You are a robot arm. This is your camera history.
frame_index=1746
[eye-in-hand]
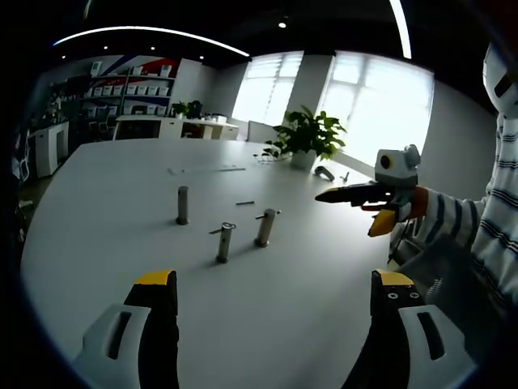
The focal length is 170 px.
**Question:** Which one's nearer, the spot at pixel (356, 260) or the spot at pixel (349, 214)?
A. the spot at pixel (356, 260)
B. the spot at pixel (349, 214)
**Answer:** A.

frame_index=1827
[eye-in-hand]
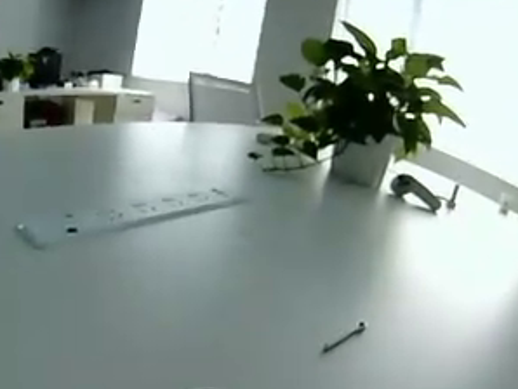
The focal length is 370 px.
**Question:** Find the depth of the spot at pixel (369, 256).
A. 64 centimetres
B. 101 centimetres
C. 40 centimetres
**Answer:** C.

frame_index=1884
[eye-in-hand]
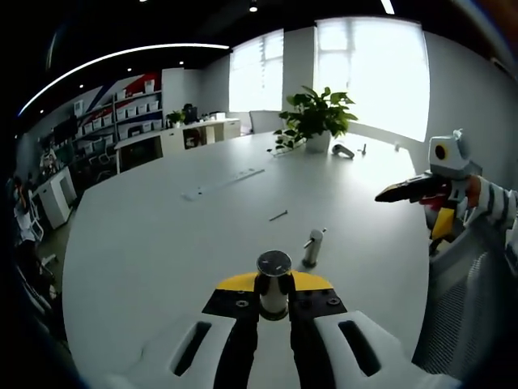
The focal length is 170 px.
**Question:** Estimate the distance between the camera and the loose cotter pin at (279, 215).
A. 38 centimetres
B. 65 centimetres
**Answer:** A.

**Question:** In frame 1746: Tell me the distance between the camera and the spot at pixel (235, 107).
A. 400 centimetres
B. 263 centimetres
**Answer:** A.

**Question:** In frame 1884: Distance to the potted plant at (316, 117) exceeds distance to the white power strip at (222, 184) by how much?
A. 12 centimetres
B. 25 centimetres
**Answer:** B.

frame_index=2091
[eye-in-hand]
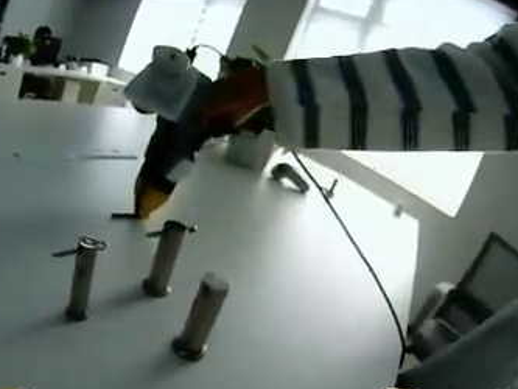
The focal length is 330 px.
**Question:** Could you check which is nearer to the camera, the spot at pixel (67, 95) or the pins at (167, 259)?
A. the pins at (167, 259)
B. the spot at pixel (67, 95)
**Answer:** A.

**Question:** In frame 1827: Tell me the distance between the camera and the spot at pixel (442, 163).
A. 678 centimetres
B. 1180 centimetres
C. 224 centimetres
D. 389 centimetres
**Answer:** C.

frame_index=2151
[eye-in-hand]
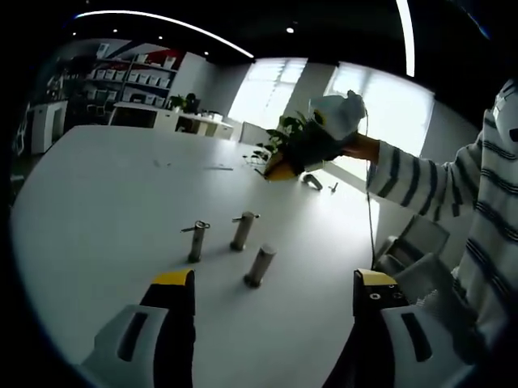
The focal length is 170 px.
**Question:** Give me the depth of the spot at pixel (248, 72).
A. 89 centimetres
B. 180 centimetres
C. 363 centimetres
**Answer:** C.

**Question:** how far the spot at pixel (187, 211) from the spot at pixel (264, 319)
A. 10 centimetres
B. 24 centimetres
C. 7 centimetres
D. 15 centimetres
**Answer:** B.

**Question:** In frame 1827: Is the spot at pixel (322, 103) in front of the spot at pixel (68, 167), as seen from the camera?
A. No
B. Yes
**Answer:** A.

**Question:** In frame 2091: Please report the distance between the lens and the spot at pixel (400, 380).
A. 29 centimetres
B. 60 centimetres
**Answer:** A.

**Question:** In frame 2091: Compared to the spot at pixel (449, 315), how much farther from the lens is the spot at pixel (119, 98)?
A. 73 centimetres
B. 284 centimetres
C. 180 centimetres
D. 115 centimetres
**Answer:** C.

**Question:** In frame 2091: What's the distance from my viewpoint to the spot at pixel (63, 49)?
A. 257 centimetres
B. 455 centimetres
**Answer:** B.

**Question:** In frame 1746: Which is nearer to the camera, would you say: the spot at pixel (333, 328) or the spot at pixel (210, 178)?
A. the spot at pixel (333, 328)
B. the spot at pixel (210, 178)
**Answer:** A.

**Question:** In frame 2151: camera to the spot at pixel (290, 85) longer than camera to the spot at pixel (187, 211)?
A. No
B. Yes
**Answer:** B.

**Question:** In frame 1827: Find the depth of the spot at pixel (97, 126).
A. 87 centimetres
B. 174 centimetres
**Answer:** A.

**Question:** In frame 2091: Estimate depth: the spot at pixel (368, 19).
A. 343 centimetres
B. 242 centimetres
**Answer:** B.

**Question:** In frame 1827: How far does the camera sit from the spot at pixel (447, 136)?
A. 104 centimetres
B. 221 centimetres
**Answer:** B.

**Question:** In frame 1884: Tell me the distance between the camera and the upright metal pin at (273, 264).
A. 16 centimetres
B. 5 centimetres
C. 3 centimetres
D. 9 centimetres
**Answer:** D.

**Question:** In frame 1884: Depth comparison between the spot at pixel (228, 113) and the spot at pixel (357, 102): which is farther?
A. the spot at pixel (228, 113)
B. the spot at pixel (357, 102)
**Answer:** A.

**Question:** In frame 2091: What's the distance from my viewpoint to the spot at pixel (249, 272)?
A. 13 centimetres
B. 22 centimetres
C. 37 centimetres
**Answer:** C.

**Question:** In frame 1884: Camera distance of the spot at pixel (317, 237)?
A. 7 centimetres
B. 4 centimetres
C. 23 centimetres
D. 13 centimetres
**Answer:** C.

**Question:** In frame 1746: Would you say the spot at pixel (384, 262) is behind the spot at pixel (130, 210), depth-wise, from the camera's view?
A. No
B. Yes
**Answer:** B.

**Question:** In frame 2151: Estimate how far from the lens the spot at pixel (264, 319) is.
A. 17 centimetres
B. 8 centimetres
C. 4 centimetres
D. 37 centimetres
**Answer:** A.

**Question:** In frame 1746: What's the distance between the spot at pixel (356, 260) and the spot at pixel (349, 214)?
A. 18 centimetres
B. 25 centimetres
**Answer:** B.

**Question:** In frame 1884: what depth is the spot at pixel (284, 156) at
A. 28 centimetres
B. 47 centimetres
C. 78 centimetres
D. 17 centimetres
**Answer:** C.

